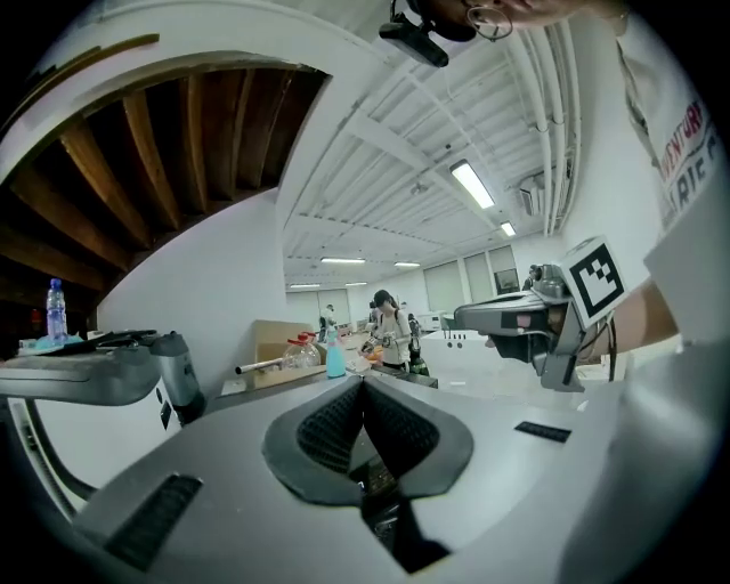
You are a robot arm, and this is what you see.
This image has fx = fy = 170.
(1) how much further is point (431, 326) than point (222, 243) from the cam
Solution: approximately 3.98 m
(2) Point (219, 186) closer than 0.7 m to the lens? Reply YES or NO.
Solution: NO
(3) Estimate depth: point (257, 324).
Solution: approximately 1.37 m
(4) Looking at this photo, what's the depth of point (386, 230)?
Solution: approximately 3.48 m
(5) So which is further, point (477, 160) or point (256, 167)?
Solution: point (477, 160)
